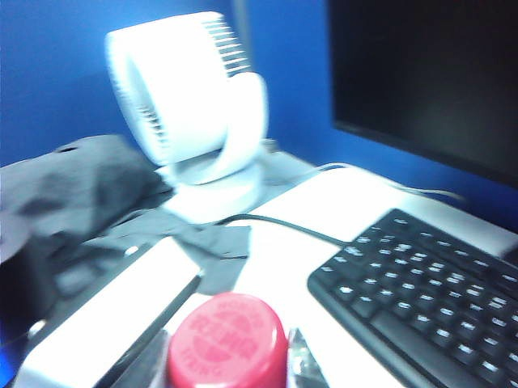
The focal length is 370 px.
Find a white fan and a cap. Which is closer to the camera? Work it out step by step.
White fan: at (195, 106), depth ≈ 46.6 cm
Cap: at (228, 350), depth ≈ 8.5 cm
Comparison: 8.5 < 46.6
Closer to the camera: cap
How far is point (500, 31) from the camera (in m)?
0.240
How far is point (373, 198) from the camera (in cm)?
51.3
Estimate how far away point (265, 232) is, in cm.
47.5
